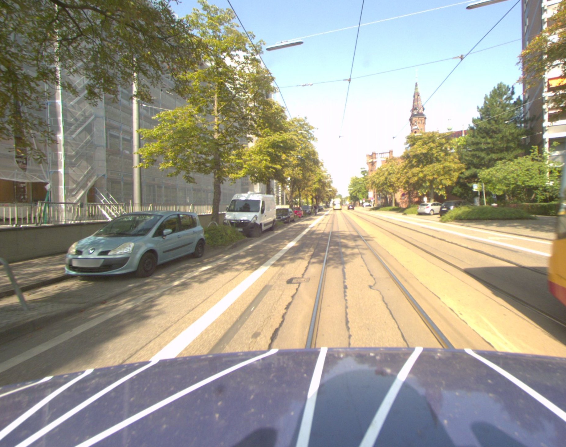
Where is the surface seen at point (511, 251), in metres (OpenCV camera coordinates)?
(7.16, 0.88, 7.83)

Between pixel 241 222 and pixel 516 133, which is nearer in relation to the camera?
pixel 241 222

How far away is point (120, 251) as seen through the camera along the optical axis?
692cm

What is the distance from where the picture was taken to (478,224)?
660 inches

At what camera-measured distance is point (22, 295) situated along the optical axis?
6610 millimetres

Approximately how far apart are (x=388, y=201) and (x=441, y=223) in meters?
55.2

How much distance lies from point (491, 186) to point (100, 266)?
1205 inches

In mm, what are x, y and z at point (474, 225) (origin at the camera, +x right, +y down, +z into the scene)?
(12328, 128, 16383)

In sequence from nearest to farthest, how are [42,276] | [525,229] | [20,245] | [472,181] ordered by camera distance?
[42,276] < [20,245] < [525,229] < [472,181]

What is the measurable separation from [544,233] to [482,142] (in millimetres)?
23166

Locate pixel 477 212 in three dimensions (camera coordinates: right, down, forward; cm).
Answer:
(1390, -75, 1807)

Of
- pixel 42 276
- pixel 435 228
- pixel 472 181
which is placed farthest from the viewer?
pixel 472 181

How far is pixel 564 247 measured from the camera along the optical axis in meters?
8.28

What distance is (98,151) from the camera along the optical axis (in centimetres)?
2080

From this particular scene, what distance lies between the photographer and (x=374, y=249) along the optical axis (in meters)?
9.60

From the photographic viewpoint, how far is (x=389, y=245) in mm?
10101

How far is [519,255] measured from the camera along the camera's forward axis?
7.28 meters

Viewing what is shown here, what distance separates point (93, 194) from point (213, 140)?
1545 cm

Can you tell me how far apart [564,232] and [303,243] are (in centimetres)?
1171

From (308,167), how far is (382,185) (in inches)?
1047

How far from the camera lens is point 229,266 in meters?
8.81

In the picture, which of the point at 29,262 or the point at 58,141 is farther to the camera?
the point at 58,141

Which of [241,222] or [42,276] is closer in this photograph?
[42,276]
